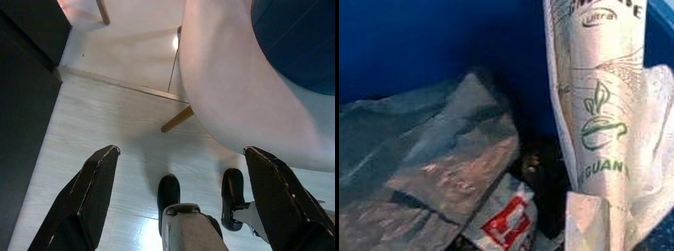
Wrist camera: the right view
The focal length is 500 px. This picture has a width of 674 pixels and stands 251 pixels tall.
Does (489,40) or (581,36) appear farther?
(489,40)

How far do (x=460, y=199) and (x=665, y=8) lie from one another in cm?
14.4

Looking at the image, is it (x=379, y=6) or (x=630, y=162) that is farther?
(x=379, y=6)

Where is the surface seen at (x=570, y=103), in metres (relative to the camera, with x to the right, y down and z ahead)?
(0.014, -0.005, 0.113)

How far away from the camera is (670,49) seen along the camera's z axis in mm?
243

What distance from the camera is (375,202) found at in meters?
0.269

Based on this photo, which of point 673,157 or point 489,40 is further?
point 489,40

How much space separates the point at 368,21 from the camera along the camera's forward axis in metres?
0.287

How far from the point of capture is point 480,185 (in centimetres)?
27.7

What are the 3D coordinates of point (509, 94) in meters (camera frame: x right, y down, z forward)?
(0.003, -0.018, 0.315)

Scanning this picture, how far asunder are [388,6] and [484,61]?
6.1 centimetres

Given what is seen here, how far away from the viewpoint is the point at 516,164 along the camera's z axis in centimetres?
29.9

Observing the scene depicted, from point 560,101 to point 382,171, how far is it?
185 millimetres

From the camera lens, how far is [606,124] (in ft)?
0.337

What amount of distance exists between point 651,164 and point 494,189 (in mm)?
188

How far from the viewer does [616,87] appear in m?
0.109

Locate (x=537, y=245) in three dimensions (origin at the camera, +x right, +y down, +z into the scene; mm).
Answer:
(20, 79, 321)

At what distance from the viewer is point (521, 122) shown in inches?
12.41

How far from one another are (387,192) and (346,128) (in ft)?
0.182

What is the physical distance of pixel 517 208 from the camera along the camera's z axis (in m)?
0.294

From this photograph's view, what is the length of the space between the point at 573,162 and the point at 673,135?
0.027 m
